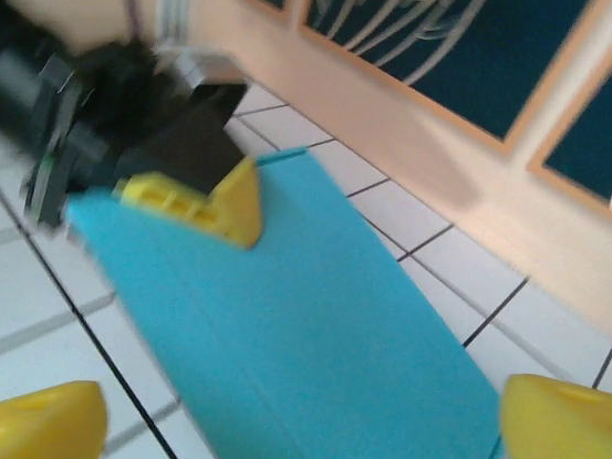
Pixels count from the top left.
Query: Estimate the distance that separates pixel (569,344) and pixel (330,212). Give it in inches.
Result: about 12.7 inches
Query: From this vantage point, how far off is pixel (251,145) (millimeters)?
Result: about 545 millimeters
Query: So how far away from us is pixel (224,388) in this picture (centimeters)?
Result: about 15.4 centimeters
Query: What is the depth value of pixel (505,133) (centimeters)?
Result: about 45.6 centimeters
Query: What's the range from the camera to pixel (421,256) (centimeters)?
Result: about 46.6 centimeters
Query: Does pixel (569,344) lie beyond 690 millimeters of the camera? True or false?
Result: false
